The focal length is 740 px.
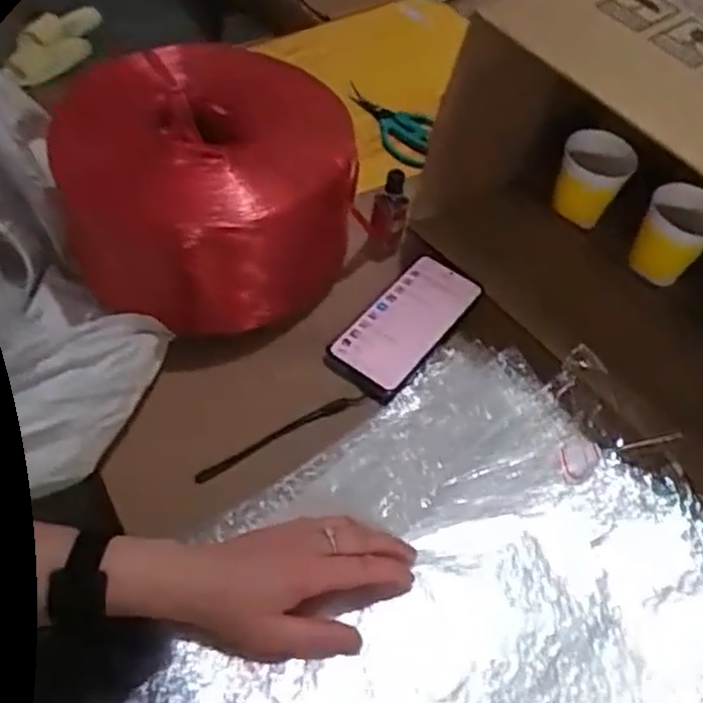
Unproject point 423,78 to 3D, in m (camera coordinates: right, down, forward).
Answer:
(0.121, -0.458, 1.245)

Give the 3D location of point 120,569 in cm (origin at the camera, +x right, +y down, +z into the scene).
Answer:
(-15.6, 14.7, 50.1)

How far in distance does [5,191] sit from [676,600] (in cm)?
70.0

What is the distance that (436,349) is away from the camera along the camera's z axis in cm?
65.5

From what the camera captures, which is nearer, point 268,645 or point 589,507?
point 268,645

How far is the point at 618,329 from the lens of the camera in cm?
80.9

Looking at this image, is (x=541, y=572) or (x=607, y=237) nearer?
(x=541, y=572)

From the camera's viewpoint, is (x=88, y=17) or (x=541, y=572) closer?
(x=541, y=572)

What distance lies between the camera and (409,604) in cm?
54.3

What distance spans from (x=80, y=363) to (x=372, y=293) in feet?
0.903

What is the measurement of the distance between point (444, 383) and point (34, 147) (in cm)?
46.3

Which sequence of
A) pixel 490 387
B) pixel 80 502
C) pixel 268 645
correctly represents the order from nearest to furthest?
pixel 268 645, pixel 80 502, pixel 490 387

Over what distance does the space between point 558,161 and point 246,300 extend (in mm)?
336

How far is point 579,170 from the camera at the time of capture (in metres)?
0.737

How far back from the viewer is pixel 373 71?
1.235 meters

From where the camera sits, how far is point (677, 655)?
533 mm

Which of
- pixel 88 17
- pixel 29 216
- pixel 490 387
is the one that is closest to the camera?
pixel 490 387

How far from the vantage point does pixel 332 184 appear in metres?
0.596

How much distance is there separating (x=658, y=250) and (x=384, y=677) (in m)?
0.485

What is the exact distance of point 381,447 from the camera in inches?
23.13

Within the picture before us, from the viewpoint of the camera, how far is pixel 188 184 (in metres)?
0.594

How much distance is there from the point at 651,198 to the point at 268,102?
38.2 cm

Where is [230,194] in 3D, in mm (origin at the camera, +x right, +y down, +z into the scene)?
(-96, -123, 585)
